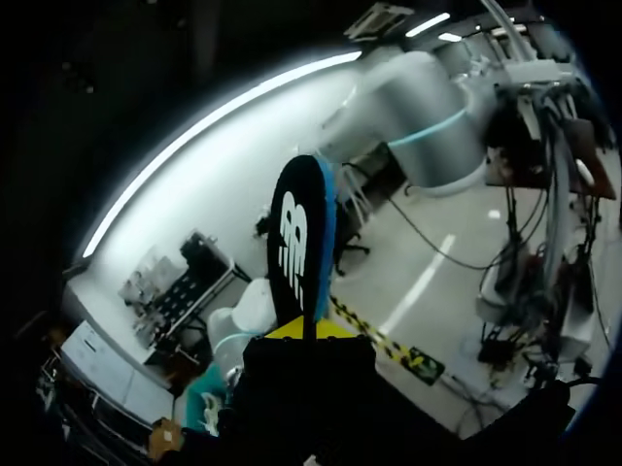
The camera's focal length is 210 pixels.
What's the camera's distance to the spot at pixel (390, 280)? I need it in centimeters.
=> The depth is 171 centimeters.
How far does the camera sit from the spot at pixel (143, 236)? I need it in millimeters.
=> The depth is 2278 millimeters.
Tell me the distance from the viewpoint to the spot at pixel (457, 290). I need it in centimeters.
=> Approximately 116 centimeters.
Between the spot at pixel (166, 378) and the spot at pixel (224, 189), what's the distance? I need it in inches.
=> roughly 127 inches
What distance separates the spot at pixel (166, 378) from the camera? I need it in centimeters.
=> The depth is 209 centimeters.
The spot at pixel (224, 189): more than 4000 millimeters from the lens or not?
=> No.
